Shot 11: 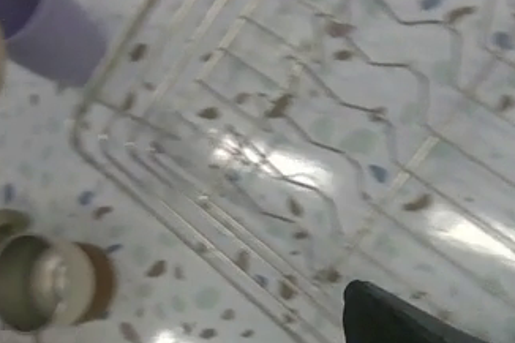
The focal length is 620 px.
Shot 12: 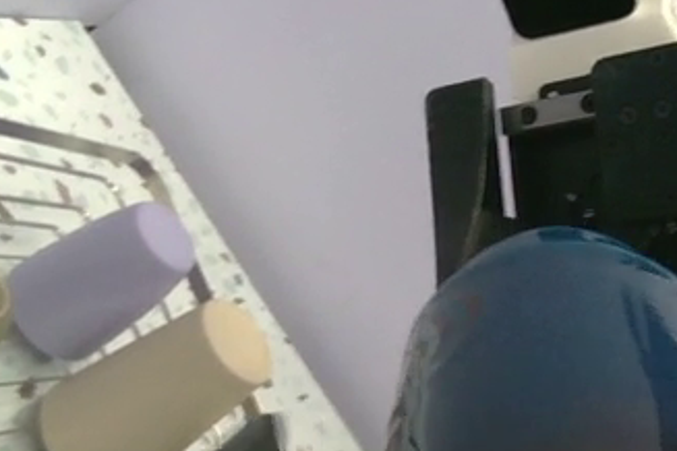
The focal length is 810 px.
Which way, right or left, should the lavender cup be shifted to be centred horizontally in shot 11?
right
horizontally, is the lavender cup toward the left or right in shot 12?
left
